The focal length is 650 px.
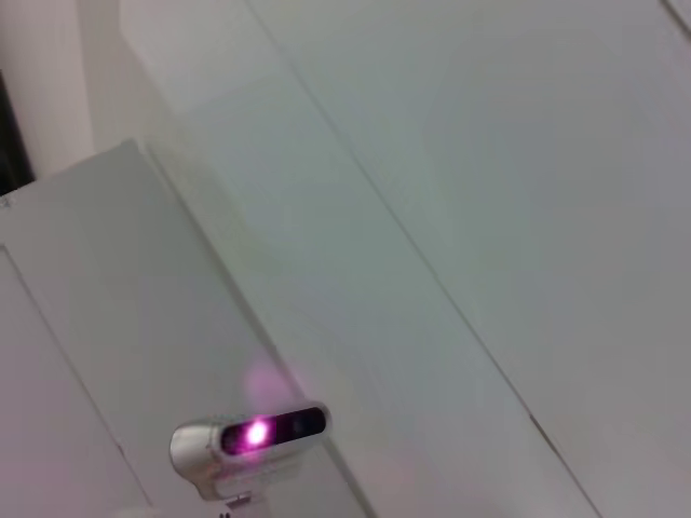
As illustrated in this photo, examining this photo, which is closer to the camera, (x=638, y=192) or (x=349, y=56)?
(x=638, y=192)

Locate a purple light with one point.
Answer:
[248, 436]

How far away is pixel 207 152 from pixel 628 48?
2.511 feet

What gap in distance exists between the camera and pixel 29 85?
77.21 inches

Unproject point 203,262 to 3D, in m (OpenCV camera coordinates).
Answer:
(-0.319, 0.004, 1.396)

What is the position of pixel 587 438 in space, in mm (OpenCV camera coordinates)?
(216, 164, 607)

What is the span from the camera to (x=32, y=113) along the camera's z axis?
7.058 feet

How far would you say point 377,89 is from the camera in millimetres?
606

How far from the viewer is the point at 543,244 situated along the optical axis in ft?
1.746

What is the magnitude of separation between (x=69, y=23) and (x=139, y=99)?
10.15 inches

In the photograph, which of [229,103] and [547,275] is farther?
[229,103]

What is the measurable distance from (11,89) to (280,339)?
5.150ft

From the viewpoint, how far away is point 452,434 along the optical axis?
83.2 centimetres

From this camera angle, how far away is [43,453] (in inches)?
49.61

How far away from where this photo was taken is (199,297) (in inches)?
54.43

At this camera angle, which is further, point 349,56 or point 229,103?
point 229,103

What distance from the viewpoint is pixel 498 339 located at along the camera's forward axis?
647 mm

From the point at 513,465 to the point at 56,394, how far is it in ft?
3.067
